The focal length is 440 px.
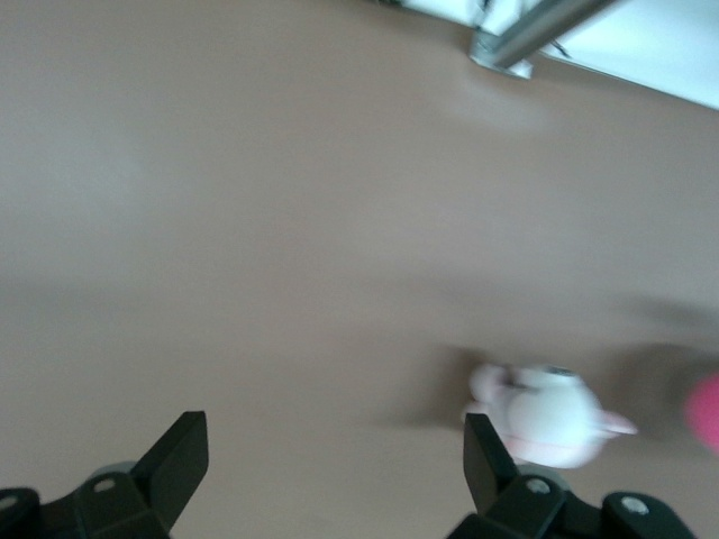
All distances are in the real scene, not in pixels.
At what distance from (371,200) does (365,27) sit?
0.693ft

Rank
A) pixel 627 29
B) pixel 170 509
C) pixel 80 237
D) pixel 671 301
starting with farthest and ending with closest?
pixel 671 301
pixel 627 29
pixel 80 237
pixel 170 509

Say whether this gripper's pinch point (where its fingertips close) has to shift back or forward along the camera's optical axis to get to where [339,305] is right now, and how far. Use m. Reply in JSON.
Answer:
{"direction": "forward", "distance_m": 0.396}

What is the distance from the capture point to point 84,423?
510 mm

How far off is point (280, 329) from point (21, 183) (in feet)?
1.073

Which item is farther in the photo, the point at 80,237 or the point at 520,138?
the point at 520,138

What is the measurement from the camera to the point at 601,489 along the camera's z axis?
67.6cm

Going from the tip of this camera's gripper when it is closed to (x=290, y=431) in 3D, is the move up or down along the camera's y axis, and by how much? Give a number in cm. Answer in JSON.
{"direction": "down", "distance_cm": 14.2}

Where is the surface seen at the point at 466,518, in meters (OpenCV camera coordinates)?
(0.021, 0.049, 0.087)

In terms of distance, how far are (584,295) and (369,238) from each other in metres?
0.336

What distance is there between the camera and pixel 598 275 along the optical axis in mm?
637

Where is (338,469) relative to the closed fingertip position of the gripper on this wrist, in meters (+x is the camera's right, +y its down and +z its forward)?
(-0.022, 0.200, 0.418)

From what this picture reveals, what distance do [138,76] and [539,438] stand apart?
60.0 cm

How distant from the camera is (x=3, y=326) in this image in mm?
483

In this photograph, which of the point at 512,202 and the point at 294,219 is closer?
the point at 294,219

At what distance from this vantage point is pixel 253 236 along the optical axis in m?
0.530

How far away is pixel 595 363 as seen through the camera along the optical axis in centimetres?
65.2

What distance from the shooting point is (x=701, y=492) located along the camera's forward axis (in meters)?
0.718

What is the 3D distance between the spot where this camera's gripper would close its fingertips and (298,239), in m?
0.398

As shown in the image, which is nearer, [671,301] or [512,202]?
[512,202]

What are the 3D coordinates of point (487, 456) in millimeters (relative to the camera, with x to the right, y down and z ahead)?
(34, 50, 120)

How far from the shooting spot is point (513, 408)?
19.91 inches

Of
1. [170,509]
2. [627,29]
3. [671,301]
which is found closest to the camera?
[170,509]

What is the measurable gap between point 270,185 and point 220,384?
25.3cm

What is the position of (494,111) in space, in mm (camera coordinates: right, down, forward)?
(176, -217, 578)

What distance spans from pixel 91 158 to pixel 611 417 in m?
0.667

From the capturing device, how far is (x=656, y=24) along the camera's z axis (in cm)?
56.2
